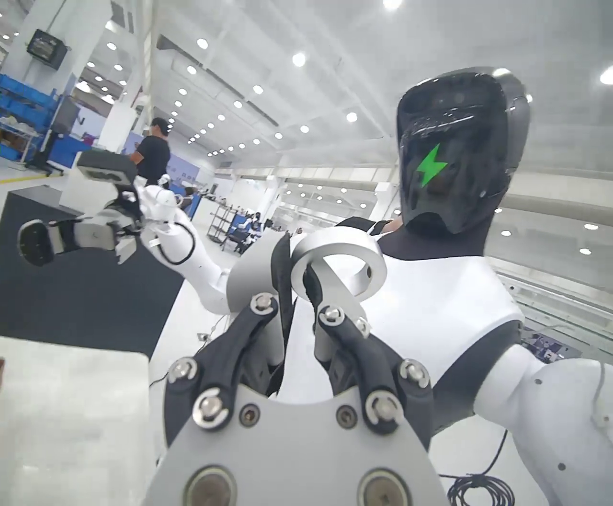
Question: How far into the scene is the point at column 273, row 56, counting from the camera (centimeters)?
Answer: about 483.2 centimeters

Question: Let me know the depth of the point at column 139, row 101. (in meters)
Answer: about 6.443 meters

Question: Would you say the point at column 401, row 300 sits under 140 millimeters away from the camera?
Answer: no

